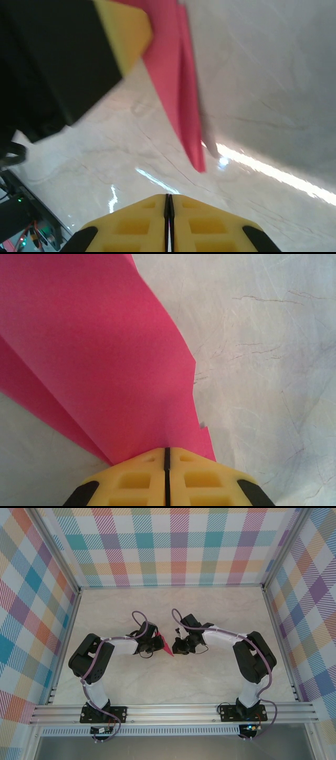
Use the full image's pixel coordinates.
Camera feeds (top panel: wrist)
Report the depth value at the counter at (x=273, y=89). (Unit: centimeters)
9.4 centimeters
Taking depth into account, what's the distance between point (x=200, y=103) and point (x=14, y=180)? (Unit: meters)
0.449 meters
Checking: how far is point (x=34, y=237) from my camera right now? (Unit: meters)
0.391 meters
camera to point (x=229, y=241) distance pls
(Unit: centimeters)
5.6 centimeters
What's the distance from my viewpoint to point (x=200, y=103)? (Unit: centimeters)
11.9 centimeters
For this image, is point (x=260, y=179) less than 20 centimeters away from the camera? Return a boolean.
true
